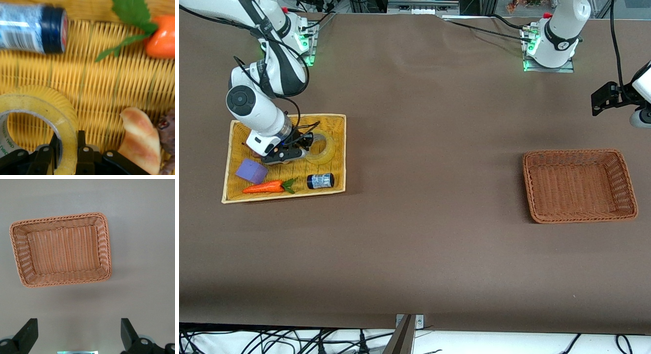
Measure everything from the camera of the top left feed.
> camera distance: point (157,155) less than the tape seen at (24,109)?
no
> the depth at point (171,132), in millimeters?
approximately 164 millimeters
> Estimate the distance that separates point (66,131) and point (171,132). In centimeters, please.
approximately 12.1 centimeters
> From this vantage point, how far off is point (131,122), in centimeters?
approximately 17.0 centimeters
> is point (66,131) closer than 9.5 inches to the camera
yes
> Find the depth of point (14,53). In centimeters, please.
approximately 17.8 centimeters
